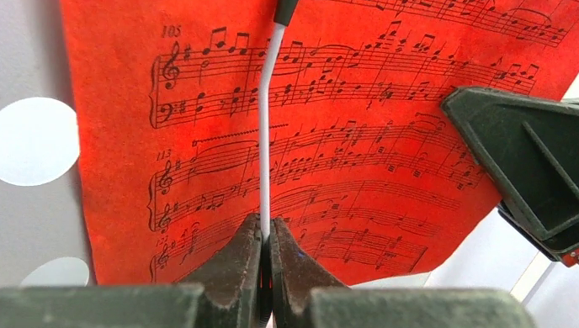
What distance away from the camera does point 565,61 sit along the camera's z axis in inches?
6.71

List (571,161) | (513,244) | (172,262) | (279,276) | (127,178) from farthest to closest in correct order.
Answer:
(513,244)
(571,161)
(172,262)
(127,178)
(279,276)

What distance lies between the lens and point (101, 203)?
0.108m

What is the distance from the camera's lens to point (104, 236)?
11.5 centimetres

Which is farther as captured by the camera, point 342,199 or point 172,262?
point 342,199

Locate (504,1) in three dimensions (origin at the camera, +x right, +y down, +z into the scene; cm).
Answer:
(8.6, -6.5, 15.2)

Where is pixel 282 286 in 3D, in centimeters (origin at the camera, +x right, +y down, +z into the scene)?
(-0.2, 2.6, 7.7)

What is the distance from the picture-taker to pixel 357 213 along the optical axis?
8.03 inches

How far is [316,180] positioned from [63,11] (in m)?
0.125

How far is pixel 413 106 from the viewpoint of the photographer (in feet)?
0.561

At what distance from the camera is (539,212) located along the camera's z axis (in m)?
0.180

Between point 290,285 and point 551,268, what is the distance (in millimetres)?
802

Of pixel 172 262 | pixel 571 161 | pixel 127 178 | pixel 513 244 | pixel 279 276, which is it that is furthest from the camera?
pixel 513 244

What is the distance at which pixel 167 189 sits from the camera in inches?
4.90

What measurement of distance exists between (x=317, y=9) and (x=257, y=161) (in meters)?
0.062

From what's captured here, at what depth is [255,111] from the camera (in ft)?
0.451

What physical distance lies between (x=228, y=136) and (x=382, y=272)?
148mm

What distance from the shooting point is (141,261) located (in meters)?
0.132

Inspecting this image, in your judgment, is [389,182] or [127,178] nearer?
[127,178]

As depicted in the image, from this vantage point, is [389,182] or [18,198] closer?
[18,198]

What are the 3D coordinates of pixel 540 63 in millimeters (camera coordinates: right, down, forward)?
(113, -45, 171)

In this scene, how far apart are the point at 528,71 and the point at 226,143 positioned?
5.58 inches
